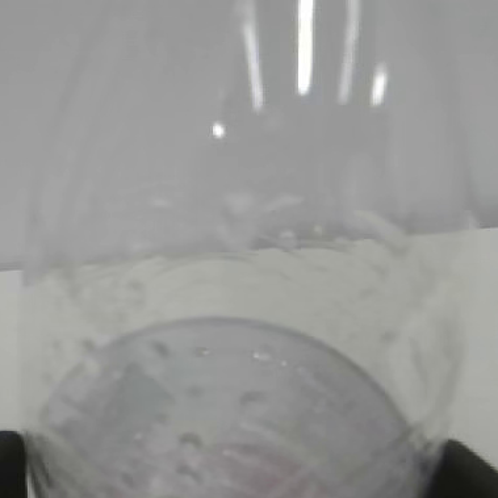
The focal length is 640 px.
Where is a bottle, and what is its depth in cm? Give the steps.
Position in the image: (250, 216)
Opposite edges: (25, 315), (460, 315)
Span in the image = 460 - 25 = 435 px
True span ~ 23.7 cm
Distance from the camera = focal length * true span / span in the image = 640 * 23.7 / 435 = 34.9 cm
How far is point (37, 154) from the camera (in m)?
0.337
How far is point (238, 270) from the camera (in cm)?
37.2
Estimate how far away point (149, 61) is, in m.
0.326
